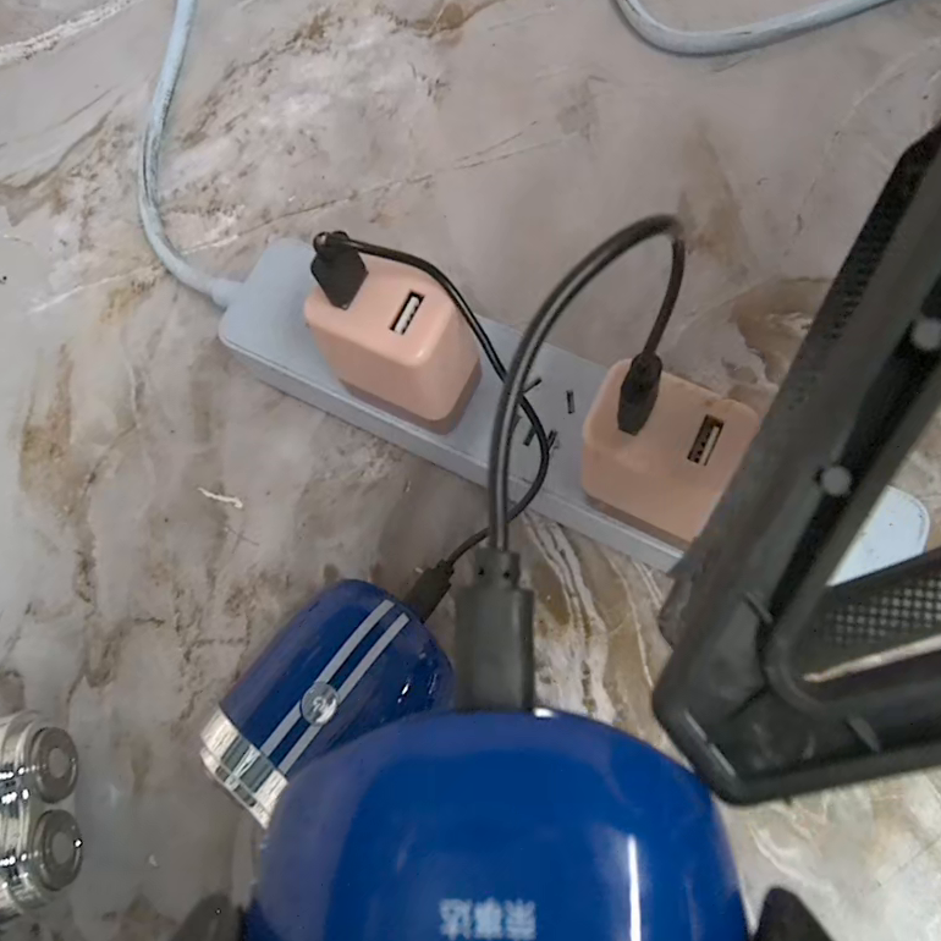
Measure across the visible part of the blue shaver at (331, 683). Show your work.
Actual span ~ 6.9 cm
Edges: (207, 769), (422, 621)
Apparent span = sqrt((422 - 207)**2 + (769 - 621)**2) = 261 px
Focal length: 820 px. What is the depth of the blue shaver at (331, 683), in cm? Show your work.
Distance from the camera = focal length * actual span / apparent span = 820 * 6.9 / 261 = 21.7 cm
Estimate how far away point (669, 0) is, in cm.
34.0
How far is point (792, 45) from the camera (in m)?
0.33
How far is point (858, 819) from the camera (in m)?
0.23
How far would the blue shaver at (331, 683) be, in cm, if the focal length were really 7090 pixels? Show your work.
Distance from the camera = focal length * actual span / apparent span = 7090 * 6.9 / 261 = 187.4 cm
